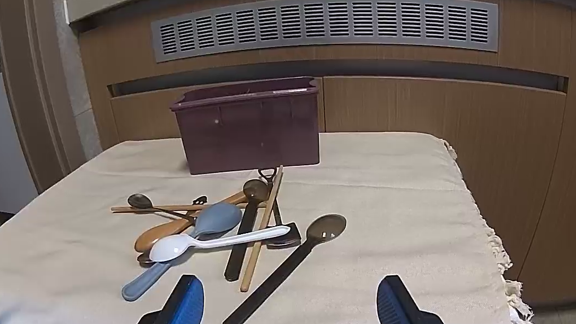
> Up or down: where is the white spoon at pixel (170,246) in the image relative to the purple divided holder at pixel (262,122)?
Down
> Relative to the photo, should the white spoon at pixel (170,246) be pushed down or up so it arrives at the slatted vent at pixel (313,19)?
Up
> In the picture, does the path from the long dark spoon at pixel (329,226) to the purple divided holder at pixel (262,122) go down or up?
Up
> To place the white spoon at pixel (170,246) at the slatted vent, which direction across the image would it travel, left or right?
Right
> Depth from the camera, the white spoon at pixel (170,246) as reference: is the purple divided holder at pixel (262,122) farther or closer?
Farther
